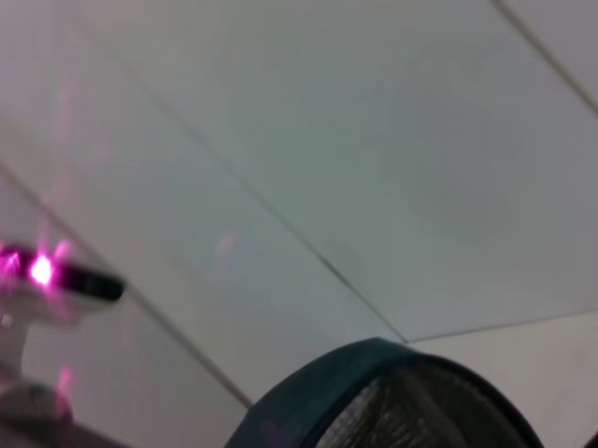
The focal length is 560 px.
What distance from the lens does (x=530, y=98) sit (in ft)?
1.160

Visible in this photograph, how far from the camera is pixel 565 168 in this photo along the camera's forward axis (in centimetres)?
37.2

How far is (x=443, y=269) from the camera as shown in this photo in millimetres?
508

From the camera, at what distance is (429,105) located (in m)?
0.398

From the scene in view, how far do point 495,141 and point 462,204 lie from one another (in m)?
0.070

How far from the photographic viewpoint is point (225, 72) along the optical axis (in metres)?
0.497

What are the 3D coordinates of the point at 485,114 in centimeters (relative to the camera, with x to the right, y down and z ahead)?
(12.0, -7.4, 37.8)

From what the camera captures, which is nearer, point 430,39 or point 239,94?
point 430,39

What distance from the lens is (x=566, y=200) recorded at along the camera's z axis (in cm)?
38.8

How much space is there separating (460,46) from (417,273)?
23.9cm

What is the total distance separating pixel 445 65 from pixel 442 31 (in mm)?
24

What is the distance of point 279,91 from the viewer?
475 millimetres

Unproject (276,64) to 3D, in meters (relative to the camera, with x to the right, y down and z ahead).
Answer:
(-0.023, -0.129, 0.455)

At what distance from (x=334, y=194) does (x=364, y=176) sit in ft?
0.165

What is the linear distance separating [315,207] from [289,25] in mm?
191

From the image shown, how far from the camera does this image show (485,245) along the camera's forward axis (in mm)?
459

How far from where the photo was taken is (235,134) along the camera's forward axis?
1.811 feet

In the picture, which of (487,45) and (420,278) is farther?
(420,278)

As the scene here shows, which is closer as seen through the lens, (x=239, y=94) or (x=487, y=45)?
(x=487, y=45)

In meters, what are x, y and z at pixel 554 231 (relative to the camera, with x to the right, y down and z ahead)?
(0.179, 0.004, 0.411)

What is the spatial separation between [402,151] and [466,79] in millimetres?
87
